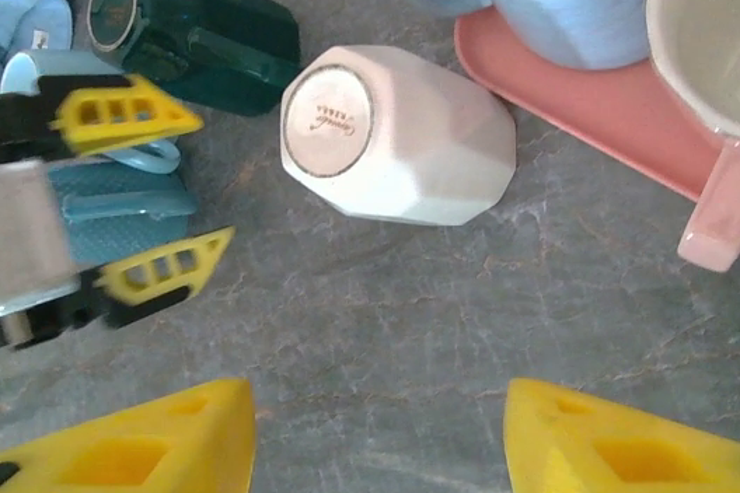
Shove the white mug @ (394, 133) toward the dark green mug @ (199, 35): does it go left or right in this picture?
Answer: left
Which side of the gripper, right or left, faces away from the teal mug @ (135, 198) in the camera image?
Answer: right
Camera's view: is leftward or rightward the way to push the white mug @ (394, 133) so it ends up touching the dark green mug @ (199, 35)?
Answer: leftward
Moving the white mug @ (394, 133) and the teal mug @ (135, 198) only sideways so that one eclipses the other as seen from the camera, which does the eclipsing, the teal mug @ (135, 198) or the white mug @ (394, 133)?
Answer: the white mug
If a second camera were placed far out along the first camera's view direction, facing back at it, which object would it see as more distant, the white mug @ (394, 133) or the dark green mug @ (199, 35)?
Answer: the white mug
